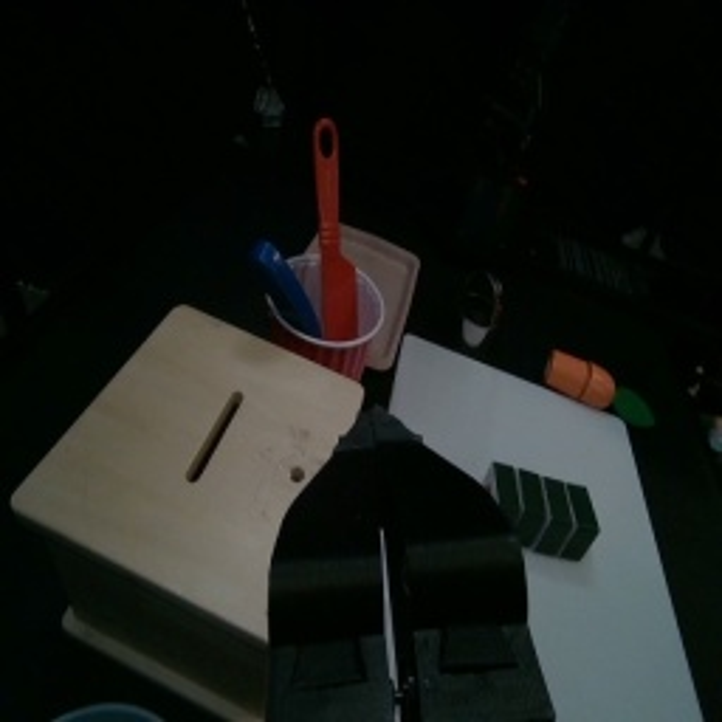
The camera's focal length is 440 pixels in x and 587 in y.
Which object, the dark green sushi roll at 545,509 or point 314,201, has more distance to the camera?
Ranking the dark green sushi roll at 545,509 and point 314,201 by depth, the farther comes out as point 314,201.
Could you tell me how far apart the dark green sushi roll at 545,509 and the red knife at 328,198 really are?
Straight-line distance, the dark green sushi roll at 545,509 to the red knife at 328,198: 26.8 cm.
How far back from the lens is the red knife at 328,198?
In this image, the depth of the red knife at 328,198 is roughly 36.6 cm.
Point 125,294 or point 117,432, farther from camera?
Depth comparison of point 125,294 and point 117,432: the farther is point 125,294.
